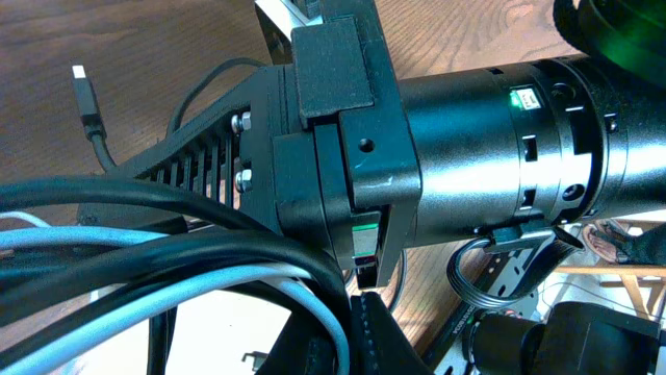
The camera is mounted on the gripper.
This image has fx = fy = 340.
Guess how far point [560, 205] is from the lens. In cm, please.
9.6 cm
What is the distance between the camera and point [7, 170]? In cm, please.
21.4 cm
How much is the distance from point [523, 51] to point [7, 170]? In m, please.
0.614 m
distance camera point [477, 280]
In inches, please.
15.3 in
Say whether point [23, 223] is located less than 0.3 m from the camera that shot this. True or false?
true
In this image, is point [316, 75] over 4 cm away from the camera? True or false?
true
